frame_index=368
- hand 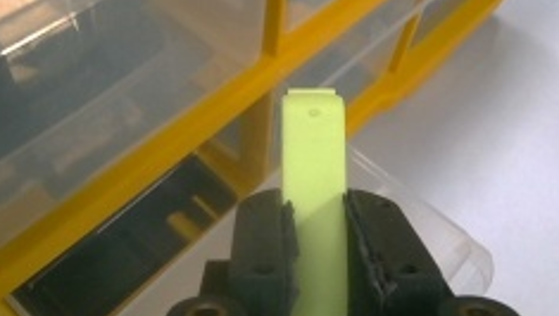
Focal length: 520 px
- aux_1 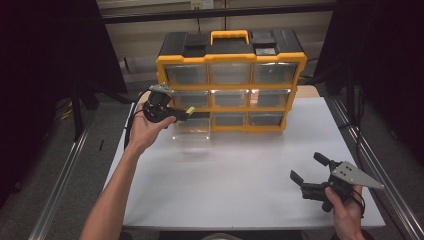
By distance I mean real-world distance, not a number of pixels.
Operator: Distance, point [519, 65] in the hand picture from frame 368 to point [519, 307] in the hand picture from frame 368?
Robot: Approximately 18.4 cm
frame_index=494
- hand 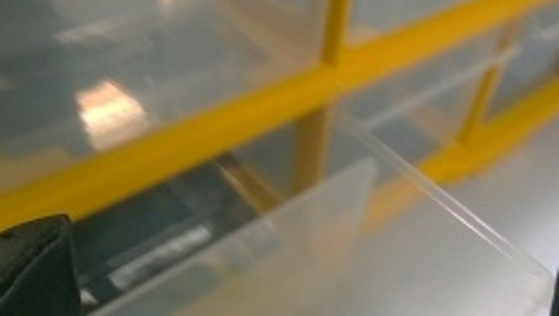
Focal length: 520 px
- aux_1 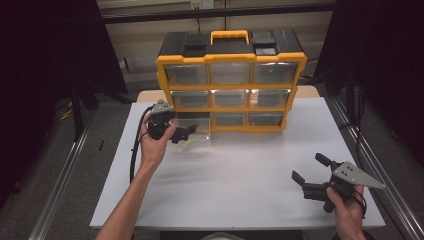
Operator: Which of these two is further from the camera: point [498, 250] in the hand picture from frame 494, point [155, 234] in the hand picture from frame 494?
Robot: Point [155, 234] in the hand picture from frame 494
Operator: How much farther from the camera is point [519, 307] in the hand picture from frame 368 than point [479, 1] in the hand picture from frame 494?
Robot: 4.6 cm
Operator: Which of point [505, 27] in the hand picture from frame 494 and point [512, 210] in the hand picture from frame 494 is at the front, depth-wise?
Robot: Point [505, 27] in the hand picture from frame 494
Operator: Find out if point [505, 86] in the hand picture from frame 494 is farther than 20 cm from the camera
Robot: Yes
